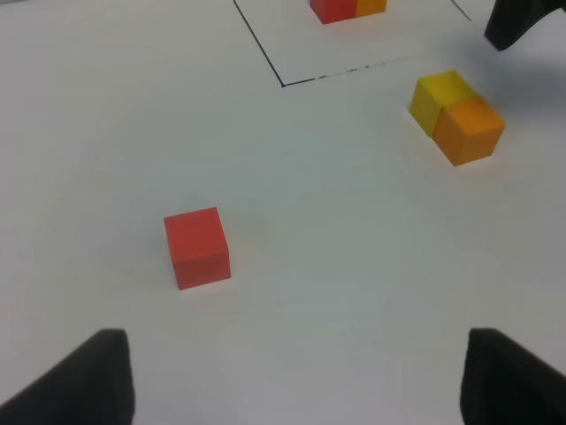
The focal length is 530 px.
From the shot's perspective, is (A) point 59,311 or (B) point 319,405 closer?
(B) point 319,405

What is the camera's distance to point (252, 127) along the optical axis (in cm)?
51.0

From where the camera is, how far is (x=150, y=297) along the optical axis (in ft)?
1.312

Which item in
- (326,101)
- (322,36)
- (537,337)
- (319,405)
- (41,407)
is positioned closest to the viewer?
(41,407)

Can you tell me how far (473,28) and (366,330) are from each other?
1.311 feet

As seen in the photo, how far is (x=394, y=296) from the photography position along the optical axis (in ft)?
1.332

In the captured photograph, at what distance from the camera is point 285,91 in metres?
0.541

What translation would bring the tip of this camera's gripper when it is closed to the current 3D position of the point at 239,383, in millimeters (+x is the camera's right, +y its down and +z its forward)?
(-36, 83, 239)

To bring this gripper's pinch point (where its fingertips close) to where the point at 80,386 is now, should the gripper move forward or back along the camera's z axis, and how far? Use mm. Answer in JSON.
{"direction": "back", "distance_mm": 26}

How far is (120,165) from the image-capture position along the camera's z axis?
47.6 centimetres

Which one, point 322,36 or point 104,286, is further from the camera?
point 322,36

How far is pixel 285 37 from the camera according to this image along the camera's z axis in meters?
0.593

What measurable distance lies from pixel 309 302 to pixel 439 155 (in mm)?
195

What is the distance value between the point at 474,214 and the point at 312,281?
0.154m

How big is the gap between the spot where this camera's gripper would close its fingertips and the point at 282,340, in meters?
0.265

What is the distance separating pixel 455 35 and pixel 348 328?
1.250 feet

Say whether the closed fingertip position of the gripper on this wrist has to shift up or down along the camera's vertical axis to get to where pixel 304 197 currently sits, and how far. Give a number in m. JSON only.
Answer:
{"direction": "up", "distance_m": 0.046}

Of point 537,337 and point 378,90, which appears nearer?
point 537,337

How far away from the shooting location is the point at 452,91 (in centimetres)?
48.3

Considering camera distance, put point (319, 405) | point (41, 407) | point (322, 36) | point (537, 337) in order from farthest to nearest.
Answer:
point (322, 36), point (537, 337), point (319, 405), point (41, 407)

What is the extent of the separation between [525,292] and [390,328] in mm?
111

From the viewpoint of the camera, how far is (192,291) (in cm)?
40.3

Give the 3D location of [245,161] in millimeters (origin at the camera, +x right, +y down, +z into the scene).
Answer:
(-38, -49, 483)

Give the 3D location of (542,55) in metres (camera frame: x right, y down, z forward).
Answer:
(0.276, -0.174, 0.586)

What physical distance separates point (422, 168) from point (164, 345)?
0.880ft

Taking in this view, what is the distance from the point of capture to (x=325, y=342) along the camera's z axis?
382 millimetres

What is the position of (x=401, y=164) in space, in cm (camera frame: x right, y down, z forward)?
(10.2, -4.7, 48.6)
